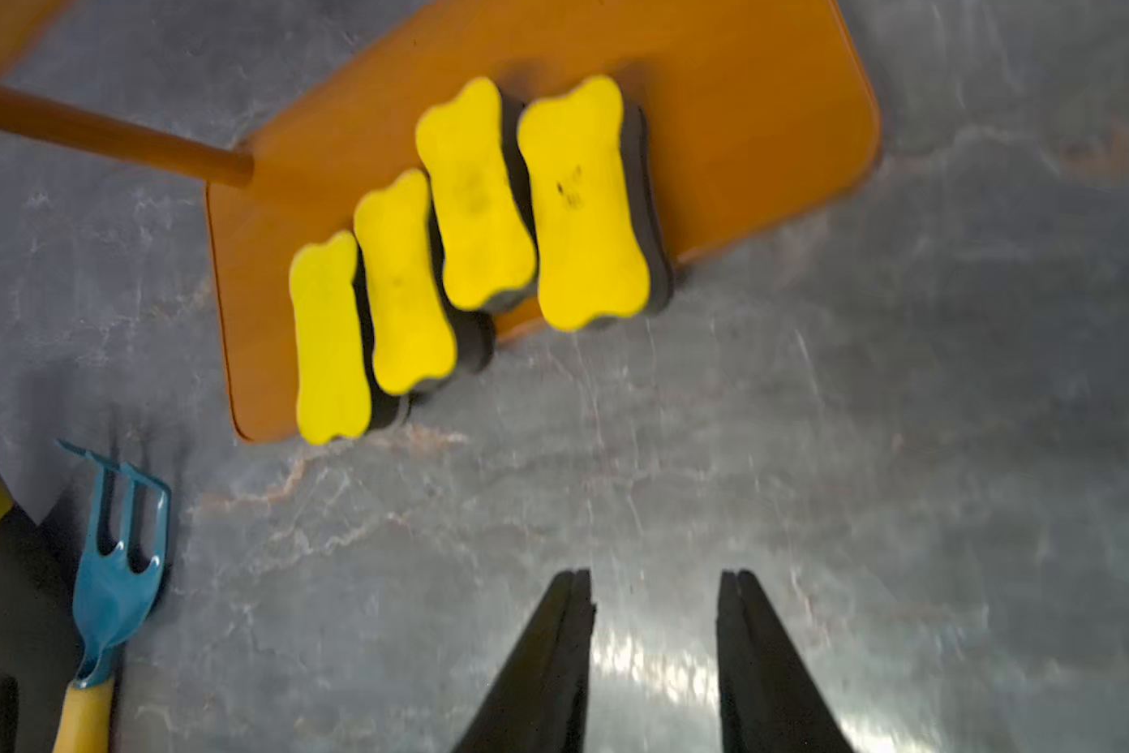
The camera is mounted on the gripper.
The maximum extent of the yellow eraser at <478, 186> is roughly 70 mm.
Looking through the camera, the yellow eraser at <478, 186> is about 182 mm away.
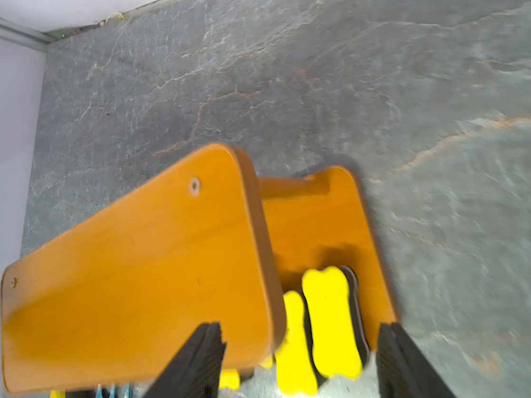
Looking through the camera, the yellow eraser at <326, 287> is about 246 mm away.
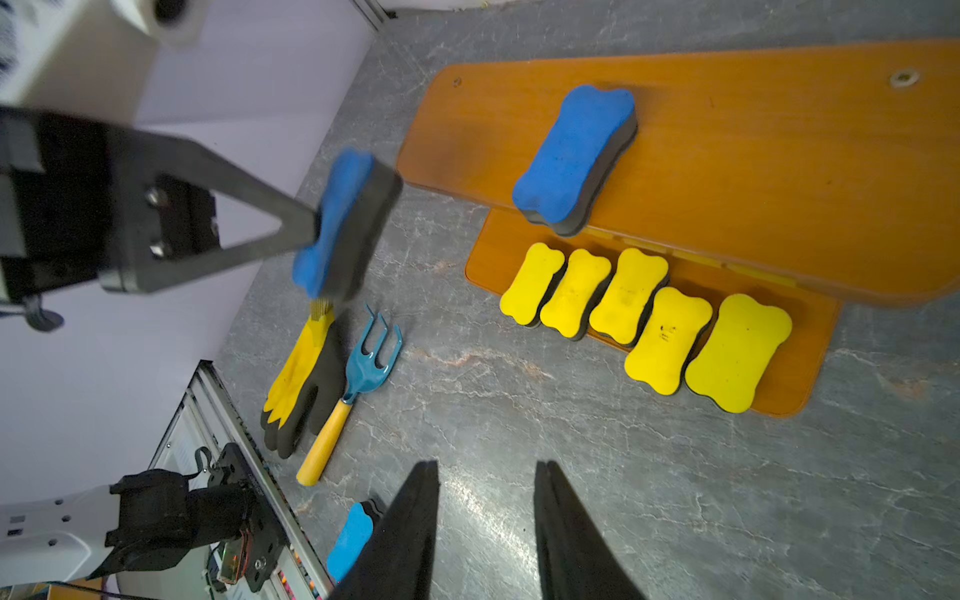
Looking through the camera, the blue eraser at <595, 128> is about 166 mm away.
